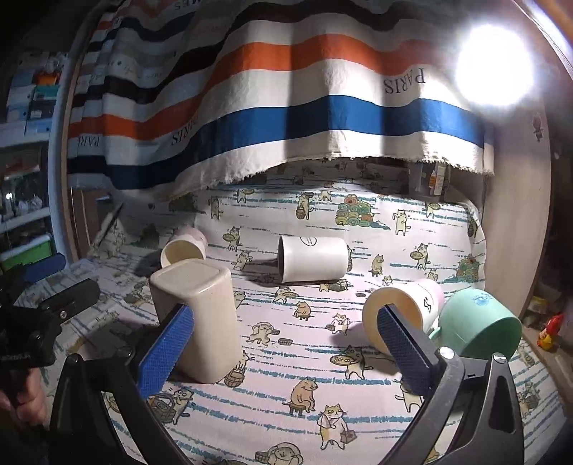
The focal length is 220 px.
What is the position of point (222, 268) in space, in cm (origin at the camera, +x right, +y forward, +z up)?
(-5.7, 18.9, -2.4)

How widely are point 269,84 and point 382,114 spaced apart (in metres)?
0.23

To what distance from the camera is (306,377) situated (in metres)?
0.18

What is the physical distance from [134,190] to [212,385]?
1.507 ft

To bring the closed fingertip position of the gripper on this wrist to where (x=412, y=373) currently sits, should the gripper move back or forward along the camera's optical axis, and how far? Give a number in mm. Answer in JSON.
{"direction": "back", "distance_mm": 63}

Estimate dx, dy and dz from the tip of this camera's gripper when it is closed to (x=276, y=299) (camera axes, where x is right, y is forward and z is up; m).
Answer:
(-0.016, 0.197, -0.052)

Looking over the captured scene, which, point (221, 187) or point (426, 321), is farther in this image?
point (221, 187)

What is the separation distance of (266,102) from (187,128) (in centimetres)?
20.1

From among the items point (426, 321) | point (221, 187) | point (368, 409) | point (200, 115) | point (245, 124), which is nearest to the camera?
point (368, 409)

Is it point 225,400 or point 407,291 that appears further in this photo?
point 407,291

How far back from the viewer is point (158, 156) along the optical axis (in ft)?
1.40

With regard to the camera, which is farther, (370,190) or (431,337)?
(370,190)

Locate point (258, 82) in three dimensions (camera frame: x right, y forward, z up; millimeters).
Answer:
(-48, 299, 270)

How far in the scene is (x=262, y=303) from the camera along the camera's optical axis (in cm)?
31.5

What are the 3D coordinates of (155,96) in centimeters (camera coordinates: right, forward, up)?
(-35.0, 41.2, 38.5)

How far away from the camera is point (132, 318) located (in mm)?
243

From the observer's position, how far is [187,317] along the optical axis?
10.2 cm

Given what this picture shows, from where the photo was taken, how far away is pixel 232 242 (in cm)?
46.4

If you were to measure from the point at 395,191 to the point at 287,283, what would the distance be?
1.066 ft

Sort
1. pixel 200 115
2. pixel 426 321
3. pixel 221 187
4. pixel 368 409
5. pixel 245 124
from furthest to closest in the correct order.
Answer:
pixel 221 187, pixel 200 115, pixel 245 124, pixel 426 321, pixel 368 409

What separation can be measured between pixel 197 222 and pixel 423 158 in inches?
18.90

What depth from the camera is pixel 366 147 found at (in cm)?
35.8

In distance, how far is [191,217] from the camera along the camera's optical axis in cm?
47.8

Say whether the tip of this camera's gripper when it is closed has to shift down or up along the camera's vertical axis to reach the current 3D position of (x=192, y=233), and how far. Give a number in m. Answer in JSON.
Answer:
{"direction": "up", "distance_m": 0.052}

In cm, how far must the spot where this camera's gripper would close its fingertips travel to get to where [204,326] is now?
7.7

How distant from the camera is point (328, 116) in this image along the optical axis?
314 mm

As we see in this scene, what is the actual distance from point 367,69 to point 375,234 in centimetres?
33.2
